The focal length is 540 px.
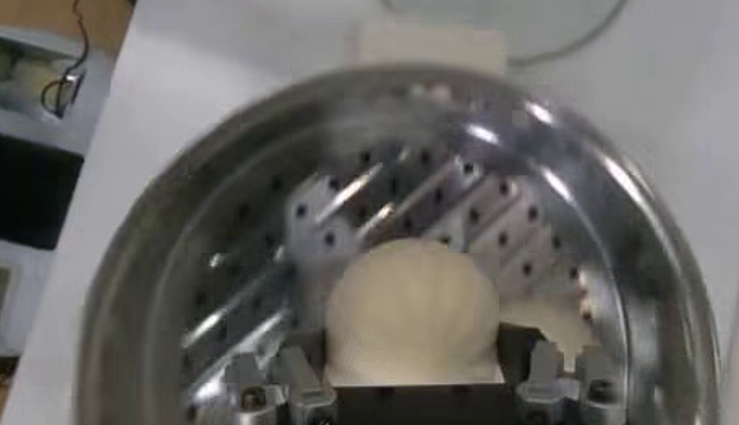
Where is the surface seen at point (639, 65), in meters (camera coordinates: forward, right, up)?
(0.483, 0.251, 0.136)

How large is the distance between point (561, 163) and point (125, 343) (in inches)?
9.32

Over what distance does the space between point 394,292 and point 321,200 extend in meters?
0.099

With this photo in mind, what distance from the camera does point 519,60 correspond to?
48.3 cm

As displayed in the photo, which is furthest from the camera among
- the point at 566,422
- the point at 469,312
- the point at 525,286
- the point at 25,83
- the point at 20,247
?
the point at 25,83

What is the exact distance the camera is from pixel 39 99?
1.052 meters

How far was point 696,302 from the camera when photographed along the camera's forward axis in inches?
9.61

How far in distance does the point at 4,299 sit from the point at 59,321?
743 millimetres

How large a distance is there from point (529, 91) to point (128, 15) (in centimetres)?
126.5

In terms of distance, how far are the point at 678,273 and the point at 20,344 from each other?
1.043 metres

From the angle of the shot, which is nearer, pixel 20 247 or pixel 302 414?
pixel 302 414

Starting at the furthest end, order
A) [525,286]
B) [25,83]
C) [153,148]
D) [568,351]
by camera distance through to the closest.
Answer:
[25,83], [153,148], [525,286], [568,351]

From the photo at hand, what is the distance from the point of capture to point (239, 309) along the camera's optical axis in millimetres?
304

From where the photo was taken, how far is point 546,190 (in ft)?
0.991

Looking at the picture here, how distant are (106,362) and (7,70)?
3.410 feet

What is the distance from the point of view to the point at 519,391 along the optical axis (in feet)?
0.527

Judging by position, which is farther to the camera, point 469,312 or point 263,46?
point 263,46

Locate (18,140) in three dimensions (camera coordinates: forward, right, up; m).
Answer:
(0.891, -0.560, 0.115)

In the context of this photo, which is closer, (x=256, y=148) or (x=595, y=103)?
(x=256, y=148)

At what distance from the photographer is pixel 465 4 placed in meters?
0.487

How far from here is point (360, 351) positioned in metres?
0.226

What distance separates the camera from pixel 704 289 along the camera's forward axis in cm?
24.6

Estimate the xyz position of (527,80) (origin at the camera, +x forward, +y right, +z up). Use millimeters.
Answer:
(481, 144, 120)
